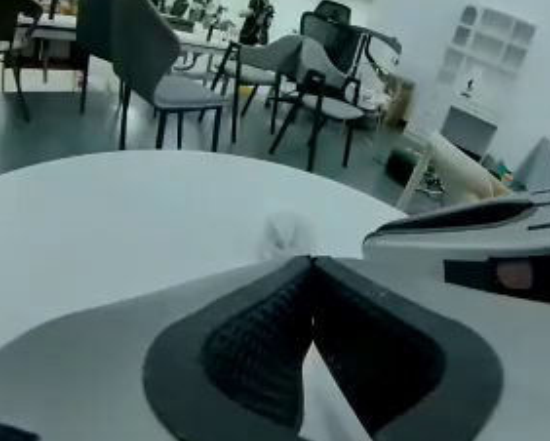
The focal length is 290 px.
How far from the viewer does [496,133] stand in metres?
2.974

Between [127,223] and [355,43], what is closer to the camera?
[127,223]

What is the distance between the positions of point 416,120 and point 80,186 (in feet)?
12.628

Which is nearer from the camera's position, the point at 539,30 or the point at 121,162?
the point at 121,162

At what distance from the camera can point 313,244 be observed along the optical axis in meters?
0.275

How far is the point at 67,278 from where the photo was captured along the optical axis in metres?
0.181

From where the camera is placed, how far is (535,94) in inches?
99.98

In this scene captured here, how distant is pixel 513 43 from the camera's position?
7.968 feet

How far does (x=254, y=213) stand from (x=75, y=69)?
245.9 centimetres

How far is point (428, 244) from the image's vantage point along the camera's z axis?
0.134 metres

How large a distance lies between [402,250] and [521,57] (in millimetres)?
4140

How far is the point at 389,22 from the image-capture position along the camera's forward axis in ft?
10.882

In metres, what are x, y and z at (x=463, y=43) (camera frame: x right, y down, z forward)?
(2.436, -2.095, 2.808)

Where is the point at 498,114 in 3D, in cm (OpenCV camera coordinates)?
(270.7, -109.1, 280.7)

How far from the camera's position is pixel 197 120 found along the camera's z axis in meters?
2.115

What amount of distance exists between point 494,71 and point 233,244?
4.068 m

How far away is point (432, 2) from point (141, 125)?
12.773 ft

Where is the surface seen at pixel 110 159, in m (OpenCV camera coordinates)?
(-0.164, -0.051, 0.276)

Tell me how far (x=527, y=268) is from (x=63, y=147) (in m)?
1.754

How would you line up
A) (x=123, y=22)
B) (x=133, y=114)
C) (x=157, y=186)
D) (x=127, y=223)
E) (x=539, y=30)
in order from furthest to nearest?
(x=539, y=30)
(x=133, y=114)
(x=123, y=22)
(x=157, y=186)
(x=127, y=223)

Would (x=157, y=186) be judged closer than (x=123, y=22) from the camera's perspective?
Yes

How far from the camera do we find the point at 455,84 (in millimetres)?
3059

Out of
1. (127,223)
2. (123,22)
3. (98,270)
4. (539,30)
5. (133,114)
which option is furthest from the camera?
(539,30)
